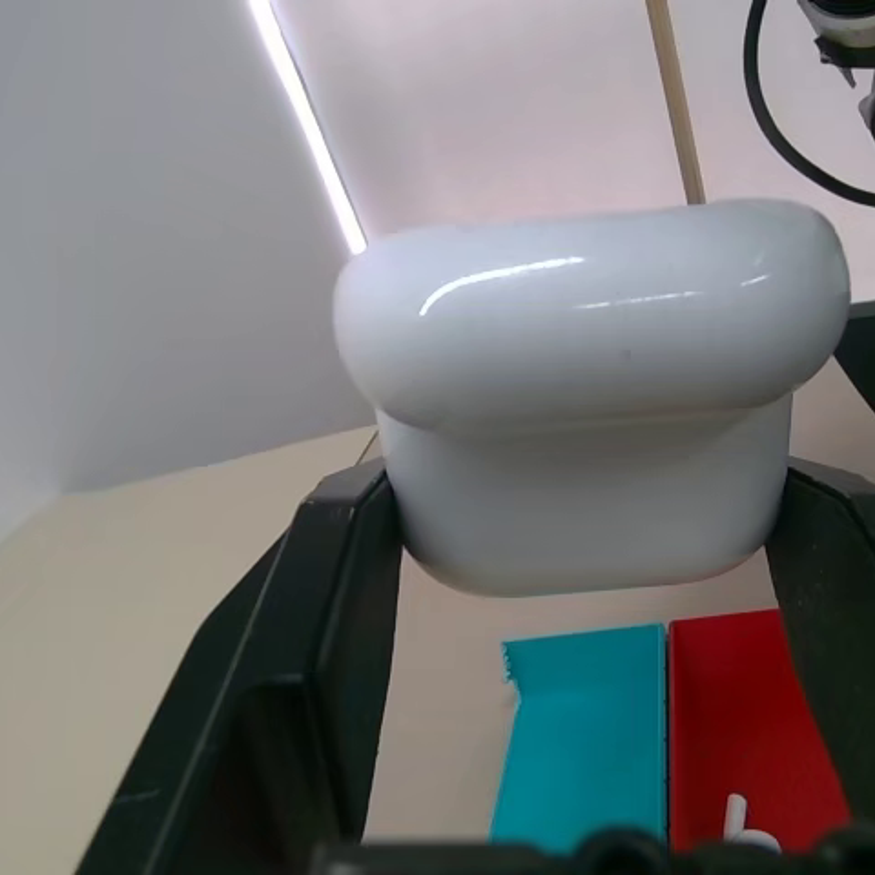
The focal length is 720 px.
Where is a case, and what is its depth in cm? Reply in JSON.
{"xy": [587, 400], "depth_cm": 7.2}
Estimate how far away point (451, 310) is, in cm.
7.0
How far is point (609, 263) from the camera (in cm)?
7.0
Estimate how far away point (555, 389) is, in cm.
7.1
